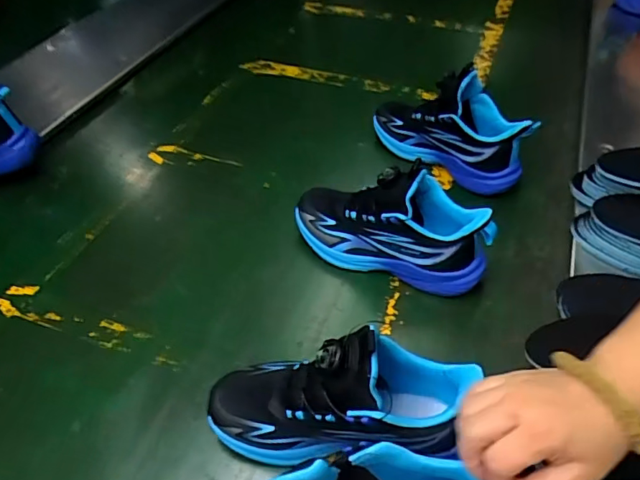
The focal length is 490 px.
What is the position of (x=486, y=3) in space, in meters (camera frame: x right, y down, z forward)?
(0.437, -0.621, 1.292)

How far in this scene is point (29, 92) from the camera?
3.270ft

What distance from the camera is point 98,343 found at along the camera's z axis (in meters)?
0.538

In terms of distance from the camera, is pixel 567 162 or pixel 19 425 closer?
pixel 19 425

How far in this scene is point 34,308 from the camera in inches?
22.47

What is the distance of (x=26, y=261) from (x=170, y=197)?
19.4 centimetres

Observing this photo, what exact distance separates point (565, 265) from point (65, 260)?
613 millimetres

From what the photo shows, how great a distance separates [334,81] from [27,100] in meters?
0.627

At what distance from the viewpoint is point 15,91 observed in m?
0.987

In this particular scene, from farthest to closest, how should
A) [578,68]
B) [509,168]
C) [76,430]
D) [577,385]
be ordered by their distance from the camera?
[578,68] > [509,168] > [76,430] > [577,385]

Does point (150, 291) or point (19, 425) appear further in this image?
point (150, 291)

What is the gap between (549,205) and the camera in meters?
0.649

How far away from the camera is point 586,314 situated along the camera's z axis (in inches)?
18.67

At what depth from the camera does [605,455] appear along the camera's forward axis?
0.941 feet

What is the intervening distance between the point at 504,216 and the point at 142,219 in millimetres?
478

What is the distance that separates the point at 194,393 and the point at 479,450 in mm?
292

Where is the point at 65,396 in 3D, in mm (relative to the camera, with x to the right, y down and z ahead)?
(-255, 157, 496)

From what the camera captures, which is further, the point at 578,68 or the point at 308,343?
the point at 578,68

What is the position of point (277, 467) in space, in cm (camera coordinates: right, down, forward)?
(-3.8, 20.4, 44.3)

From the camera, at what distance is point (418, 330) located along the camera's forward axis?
1.785 feet

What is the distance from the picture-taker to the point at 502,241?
0.614 m

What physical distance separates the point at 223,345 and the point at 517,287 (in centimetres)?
34.3

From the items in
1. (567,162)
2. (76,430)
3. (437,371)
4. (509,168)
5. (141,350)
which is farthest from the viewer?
(567,162)
